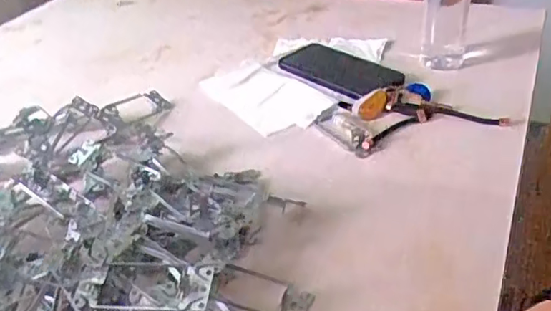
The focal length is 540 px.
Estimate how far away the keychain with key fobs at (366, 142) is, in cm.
62.6
